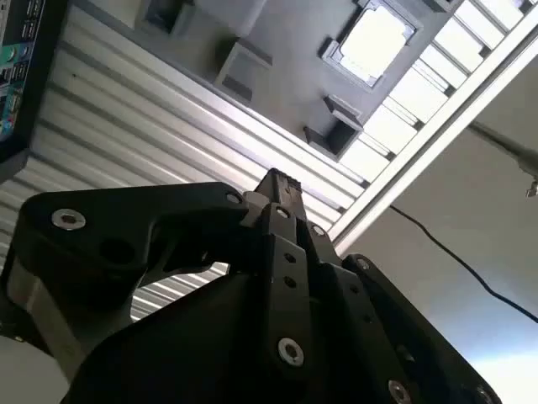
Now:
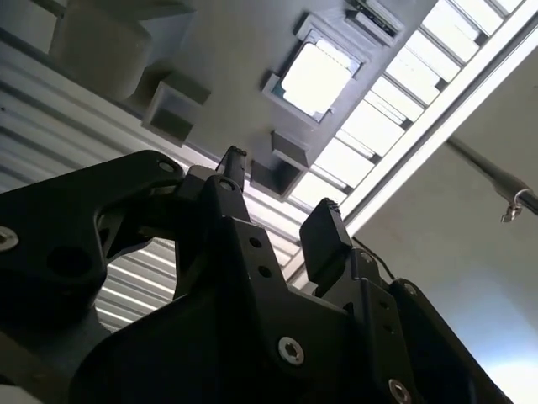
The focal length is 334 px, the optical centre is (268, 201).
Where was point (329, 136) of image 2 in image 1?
[378, 102]
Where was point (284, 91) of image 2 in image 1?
[342, 56]
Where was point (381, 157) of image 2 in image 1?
[424, 124]
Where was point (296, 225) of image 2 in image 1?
[341, 192]
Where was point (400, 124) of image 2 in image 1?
[444, 92]
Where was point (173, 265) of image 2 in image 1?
hidden
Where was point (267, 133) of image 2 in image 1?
[322, 98]
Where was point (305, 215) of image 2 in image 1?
[350, 182]
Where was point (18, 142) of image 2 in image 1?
[86, 108]
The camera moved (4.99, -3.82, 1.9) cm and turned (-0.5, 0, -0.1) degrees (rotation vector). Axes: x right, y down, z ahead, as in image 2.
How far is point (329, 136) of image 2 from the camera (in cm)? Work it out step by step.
In image 1: (378, 102)
Lens distortion: small
Corrected for the turn = (378, 102) rotated by (0.5, 0, 0.1) degrees = (378, 99)
Disparity in x = 378 - 329 = 49 px
Pixels from centre = 378 - 268 = 110 px
Depth = (focal length * move right - pixels from centre * move ahead) / disparity = (334 * 4.99 - 110 * 1.9) / 49 = (1666.66 - 209) / 49 = 1457.66 / 49 = 29.7 cm
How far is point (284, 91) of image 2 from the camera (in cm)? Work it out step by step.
In image 1: (342, 56)
Lens distortion: small
Corrected for the turn = (342, 56) rotated by (0.5, 0, 0.1) degrees = (343, 53)
Disparity in x = 343 - 284 = 59 px
Pixels from centre = 343 - 268 = 75 px
Depth = (focal length * move right - pixels from centre * move ahead) / disparity = (334 * 4.99 - 75 * 1.9) / 59 = (1666.66 - 142.5) / 59 = 1524.16 / 59 = 25.8 cm
